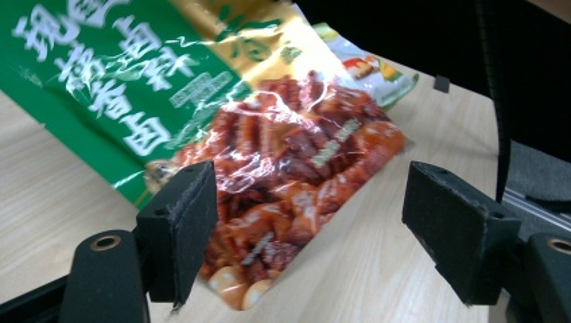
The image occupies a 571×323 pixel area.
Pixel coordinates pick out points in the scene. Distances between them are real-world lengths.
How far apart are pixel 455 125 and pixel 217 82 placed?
0.30 m

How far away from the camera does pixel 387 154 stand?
20.2cm

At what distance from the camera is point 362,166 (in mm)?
196

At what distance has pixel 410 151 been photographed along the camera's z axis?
306mm

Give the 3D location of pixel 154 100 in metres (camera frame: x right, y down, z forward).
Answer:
(-0.079, -0.037, 0.174)

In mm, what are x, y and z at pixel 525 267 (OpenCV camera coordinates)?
(52, 23, 63)

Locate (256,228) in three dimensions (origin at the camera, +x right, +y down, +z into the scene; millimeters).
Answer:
(-18, 41, 180)

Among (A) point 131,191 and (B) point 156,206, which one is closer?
(B) point 156,206

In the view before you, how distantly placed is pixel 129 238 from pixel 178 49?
0.495 ft

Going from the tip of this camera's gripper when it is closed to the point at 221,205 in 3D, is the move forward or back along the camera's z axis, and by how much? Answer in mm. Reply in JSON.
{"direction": "forward", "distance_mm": 63}

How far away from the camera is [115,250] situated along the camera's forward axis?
62 mm

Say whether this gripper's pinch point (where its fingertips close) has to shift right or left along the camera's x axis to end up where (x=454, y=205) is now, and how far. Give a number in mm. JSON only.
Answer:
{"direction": "right", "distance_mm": 36}

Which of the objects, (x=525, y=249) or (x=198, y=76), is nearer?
(x=525, y=249)

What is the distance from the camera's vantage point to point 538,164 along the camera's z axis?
1.38 m

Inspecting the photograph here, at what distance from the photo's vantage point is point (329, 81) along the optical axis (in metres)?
0.20

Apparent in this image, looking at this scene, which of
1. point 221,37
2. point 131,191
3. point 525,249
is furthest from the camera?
point 221,37

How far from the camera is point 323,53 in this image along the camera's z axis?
202 mm

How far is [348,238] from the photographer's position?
220 mm

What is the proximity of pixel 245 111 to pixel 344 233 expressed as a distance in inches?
4.63

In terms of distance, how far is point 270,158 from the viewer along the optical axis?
0.18 m

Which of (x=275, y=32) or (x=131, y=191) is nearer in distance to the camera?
(x=131, y=191)

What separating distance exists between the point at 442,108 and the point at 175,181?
0.38 meters

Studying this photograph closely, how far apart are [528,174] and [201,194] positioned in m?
1.68

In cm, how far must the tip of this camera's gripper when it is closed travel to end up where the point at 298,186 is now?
7.1

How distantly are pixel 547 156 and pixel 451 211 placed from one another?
72.73 inches

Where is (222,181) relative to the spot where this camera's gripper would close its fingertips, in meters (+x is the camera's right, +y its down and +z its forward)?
(-0.047, 0.004, 0.063)

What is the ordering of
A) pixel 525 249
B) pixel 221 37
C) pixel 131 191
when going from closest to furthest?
pixel 525 249 → pixel 131 191 → pixel 221 37
